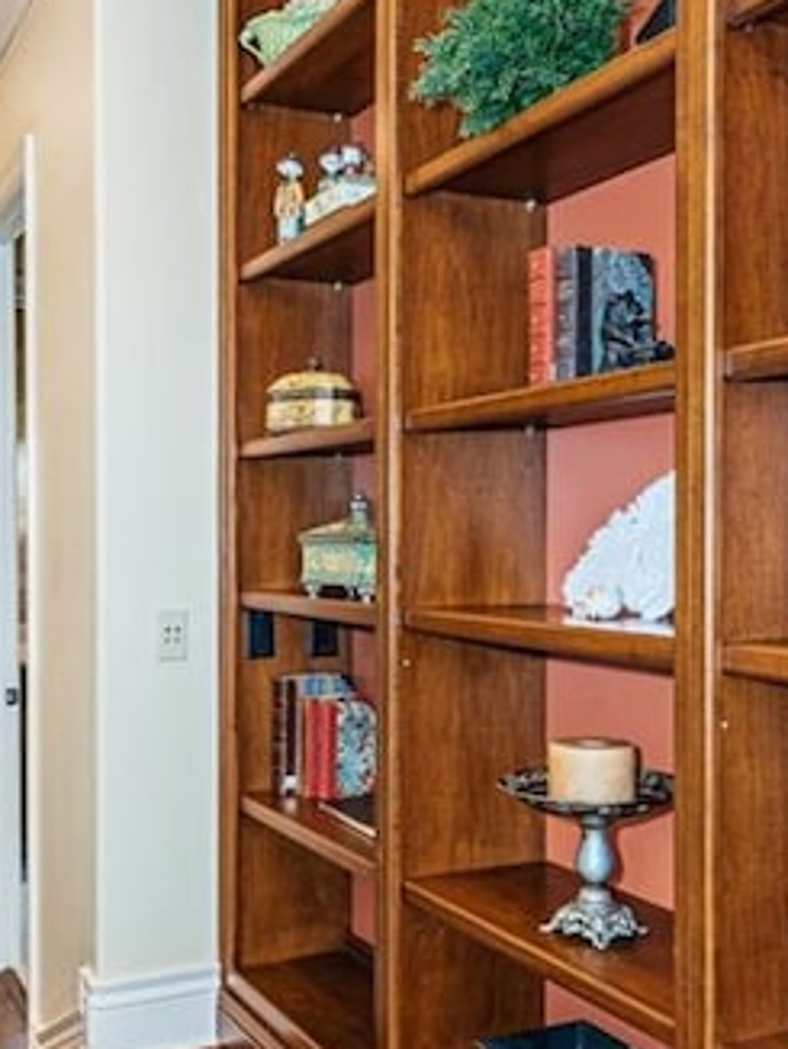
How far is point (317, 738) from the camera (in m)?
2.727
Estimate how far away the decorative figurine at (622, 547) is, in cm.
186.2
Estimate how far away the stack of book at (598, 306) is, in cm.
189.6
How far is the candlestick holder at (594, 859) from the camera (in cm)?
184.7
